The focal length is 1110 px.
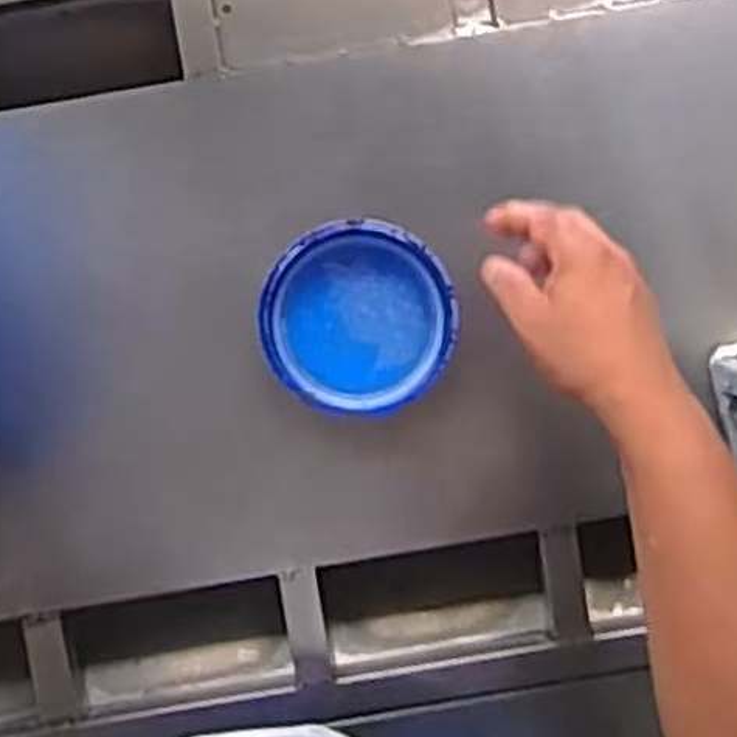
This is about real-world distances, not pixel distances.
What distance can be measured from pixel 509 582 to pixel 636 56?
0.374 m

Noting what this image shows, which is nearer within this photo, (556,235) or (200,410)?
(556,235)

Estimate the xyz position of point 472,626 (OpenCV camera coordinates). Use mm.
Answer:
(74, 183, 800)

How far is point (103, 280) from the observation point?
0.750 metres

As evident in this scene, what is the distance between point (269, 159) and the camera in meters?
0.735

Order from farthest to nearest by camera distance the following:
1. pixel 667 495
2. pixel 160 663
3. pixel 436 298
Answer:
pixel 160 663 → pixel 436 298 → pixel 667 495

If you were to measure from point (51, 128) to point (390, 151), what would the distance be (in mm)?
226

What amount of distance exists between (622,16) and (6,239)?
0.440 m

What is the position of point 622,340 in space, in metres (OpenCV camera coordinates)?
(0.128, -0.014, 0.562)

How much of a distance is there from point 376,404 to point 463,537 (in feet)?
0.387

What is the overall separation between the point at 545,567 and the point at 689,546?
261 millimetres

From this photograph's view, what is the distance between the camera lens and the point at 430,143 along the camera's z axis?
73.5 centimetres

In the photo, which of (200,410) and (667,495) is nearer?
(667,495)

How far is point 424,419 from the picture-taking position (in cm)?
76.0

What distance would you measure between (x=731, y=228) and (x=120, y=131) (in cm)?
41.6

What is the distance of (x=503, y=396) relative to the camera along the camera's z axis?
755 mm

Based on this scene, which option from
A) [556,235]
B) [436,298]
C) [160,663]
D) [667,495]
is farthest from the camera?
[160,663]

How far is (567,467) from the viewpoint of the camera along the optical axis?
75.5 centimetres

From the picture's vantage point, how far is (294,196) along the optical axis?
2.429ft

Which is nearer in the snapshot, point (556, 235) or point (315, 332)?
point (556, 235)

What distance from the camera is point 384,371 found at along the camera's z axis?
2.431 ft

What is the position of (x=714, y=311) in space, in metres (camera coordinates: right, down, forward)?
(0.235, -0.039, 0.754)

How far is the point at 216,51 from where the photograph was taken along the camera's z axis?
725 mm
